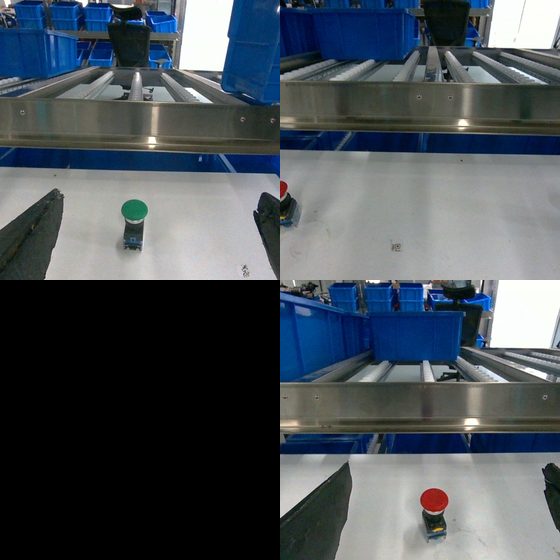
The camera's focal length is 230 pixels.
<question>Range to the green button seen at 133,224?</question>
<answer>0.336 m</answer>
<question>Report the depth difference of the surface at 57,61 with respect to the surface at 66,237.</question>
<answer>0.633 m</answer>
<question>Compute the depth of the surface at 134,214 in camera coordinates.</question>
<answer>0.332 m</answer>
